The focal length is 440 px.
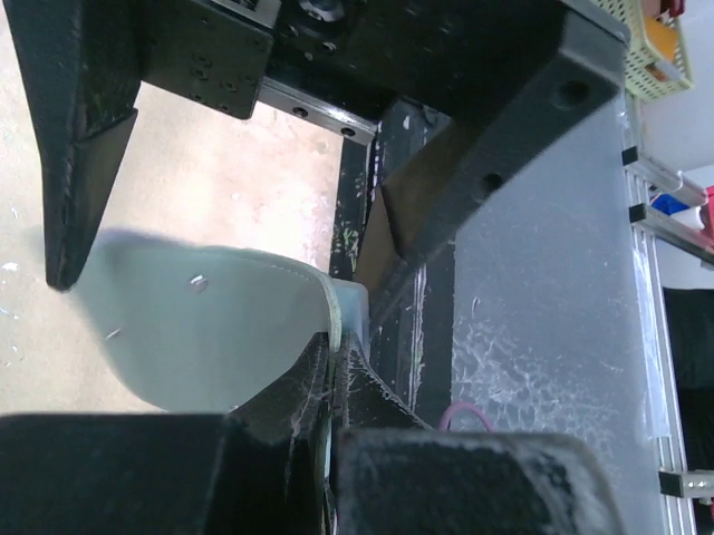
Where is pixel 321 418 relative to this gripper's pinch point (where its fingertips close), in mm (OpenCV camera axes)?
(0, 6, -57)

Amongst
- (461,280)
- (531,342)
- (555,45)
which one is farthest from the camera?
(531,342)

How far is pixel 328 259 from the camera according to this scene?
41.0cm

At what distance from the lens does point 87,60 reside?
101mm

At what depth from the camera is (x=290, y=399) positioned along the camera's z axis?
9.0cm

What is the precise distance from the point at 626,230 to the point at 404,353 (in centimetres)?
51.5

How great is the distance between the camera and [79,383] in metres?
0.286

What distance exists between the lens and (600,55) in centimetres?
9.7

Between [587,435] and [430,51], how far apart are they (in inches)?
22.45

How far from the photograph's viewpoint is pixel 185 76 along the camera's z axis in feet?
0.477

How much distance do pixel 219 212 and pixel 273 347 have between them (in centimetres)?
22.8

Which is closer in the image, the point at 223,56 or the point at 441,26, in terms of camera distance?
the point at 441,26

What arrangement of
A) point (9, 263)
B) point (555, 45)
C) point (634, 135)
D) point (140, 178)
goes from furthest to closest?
point (634, 135), point (140, 178), point (9, 263), point (555, 45)

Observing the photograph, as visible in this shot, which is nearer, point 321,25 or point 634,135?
point 321,25

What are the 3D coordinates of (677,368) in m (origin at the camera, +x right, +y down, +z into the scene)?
(0.603, 0.186, 0.820)

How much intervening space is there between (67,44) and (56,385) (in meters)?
0.259

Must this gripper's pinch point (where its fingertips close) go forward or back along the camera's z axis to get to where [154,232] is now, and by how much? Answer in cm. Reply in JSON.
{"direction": "forward", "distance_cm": 18.4}

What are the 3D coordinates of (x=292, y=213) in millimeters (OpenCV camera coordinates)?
(-64, -53, 400)

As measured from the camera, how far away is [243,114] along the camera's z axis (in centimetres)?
15.9

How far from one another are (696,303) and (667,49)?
0.480 metres

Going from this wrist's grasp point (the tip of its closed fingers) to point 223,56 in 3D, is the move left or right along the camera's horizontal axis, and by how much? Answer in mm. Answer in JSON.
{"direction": "left", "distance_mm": 35}

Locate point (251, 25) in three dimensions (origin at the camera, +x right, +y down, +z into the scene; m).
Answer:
(-0.031, -0.069, 0.120)

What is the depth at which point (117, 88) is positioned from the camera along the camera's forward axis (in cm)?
12.4

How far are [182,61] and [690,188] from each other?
99.4cm

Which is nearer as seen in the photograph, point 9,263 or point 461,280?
point 9,263

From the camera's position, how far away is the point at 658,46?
74.6 centimetres

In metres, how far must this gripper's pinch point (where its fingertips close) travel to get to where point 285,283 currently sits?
0.028
